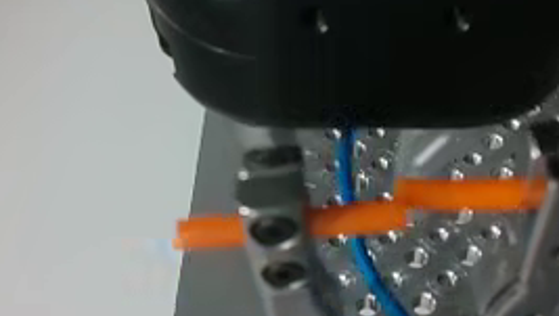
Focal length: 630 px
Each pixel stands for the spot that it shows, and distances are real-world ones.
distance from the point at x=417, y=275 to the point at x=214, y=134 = 12 centimeters
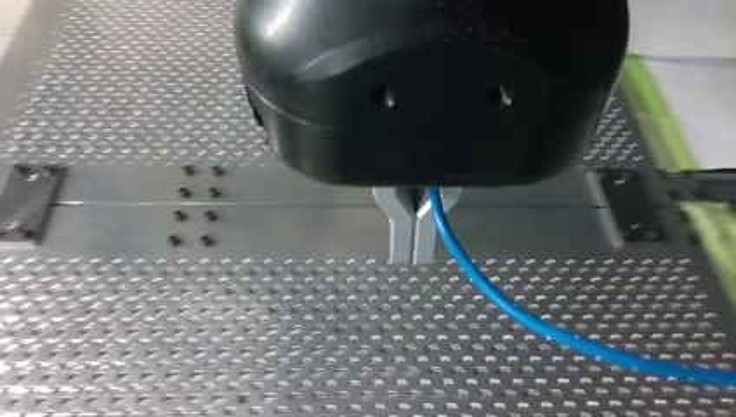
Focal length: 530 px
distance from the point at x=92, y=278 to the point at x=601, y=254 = 49 centimeters
